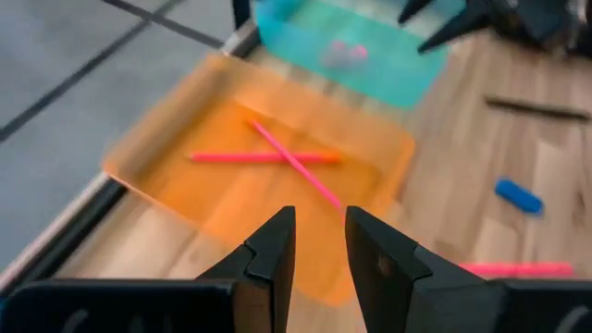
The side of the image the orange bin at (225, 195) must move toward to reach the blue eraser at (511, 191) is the right.
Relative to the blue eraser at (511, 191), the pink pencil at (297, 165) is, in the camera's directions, 0.241 metres left, 0.029 metres up and 0.006 metres forward.
